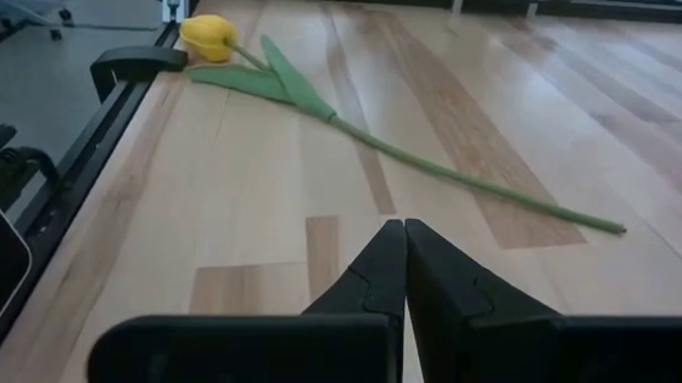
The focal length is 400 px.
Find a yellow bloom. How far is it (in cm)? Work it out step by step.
Location: (208, 31)
Opposite edges: (182, 38), (236, 38)
Apparent size = 236 - 182 = 54 px
Physical size ~ 4.0 cm
Depth = focal length * physical size / apparent size = 400 * 4.0 / 54 = 29.6 cm
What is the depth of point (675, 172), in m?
0.25
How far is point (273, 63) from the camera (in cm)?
27.5
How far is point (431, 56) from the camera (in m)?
0.37
